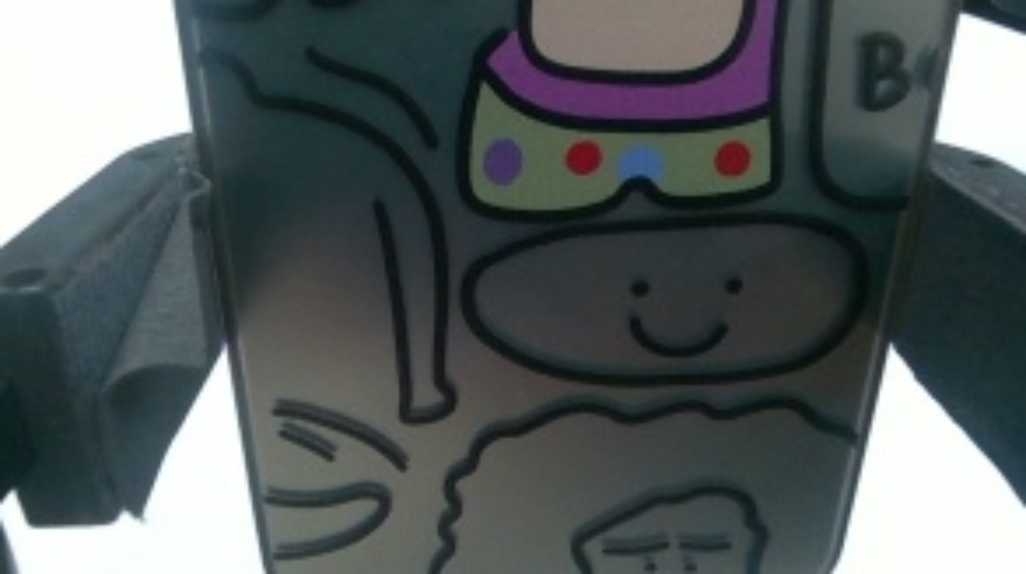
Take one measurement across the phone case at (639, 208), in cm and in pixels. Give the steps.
Real size: about 7.1 cm
Edges: (215, 208), (908, 208)
Size in the image = 908 - 215 = 693 px
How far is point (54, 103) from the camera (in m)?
0.274
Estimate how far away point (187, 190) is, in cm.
7.6
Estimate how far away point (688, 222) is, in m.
0.077
